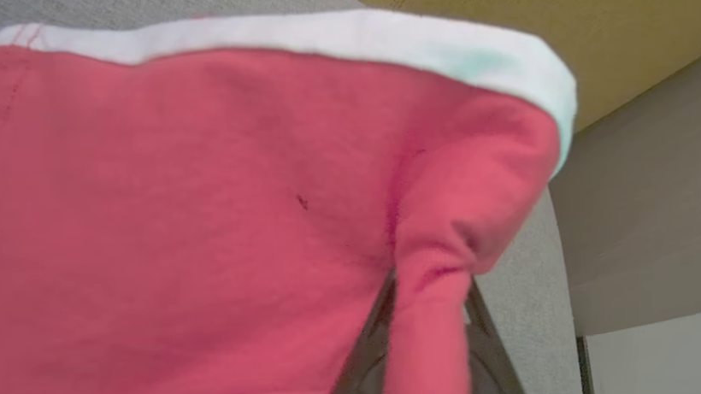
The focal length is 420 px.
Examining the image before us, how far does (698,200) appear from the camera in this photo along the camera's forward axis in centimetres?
36.2

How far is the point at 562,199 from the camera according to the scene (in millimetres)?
506

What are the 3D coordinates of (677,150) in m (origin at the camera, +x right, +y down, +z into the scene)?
(0.339, -0.051, 0.393)

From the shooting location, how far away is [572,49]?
385mm

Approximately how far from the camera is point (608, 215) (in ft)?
1.466

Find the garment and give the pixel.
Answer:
(132, 239)

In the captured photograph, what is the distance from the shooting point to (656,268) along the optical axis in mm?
396

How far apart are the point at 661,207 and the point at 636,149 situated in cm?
7.6

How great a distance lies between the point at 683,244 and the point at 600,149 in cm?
15.5

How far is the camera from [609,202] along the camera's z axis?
0.449m

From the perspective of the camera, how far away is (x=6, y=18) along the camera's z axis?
16.2 centimetres

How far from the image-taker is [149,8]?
0.637 feet

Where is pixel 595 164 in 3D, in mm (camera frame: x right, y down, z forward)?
(296, -42, 477)

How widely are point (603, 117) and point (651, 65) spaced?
9.9 cm
